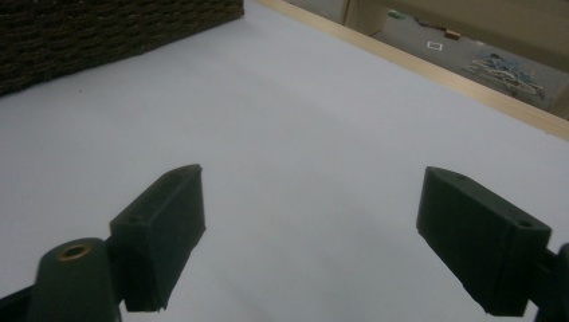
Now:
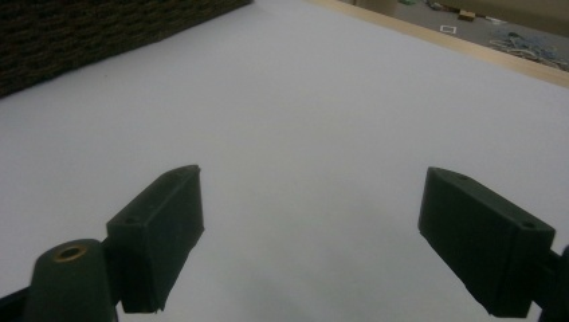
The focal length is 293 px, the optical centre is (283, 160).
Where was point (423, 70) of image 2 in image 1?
[405, 102]
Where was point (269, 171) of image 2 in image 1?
[244, 206]
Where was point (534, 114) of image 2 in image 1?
[508, 155]
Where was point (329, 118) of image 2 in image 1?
[309, 150]
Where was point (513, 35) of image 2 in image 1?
[495, 56]
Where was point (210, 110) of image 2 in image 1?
[188, 135]
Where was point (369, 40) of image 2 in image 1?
[355, 67]
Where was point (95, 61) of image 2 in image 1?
[72, 72]
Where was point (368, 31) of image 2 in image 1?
[354, 56]
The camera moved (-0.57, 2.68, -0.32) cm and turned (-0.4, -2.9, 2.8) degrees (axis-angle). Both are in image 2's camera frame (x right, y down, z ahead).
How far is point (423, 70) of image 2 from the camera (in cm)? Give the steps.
In image 1: (405, 102)
Lens distortion: small
Corrected for the turn = (405, 102) rotated by (0.4, 2.9, -2.8) degrees = (420, 92)
Disparity in y = 92 - 70 = 22 px
Pixels from centre = 92 - 160 = -68 px
Depth = (focal length * move down - pixels from centre * move ahead) / disparity = (293 * 2.68 - (-68) * (-0.32)) / 22 = (785.24 - 21.76) / 22 = 763.48 / 22 = 34.7 cm
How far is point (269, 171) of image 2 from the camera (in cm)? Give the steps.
In image 1: (244, 206)
Lens distortion: small
Corrected for the turn = (244, 206) rotated by (0.4, 2.9, -2.8) degrees = (261, 205)
Disparity in y = 205 - 171 = 34 px
Pixels from centre = 205 - 160 = 45 px
Depth = (focal length * move down - pixels from centre * move ahead) / disparity = (293 * 2.68 - 45 * (-0.32)) / 34 = (785.24 - (-14.4)) / 34 = 799.64 / 34 = 23.5 cm
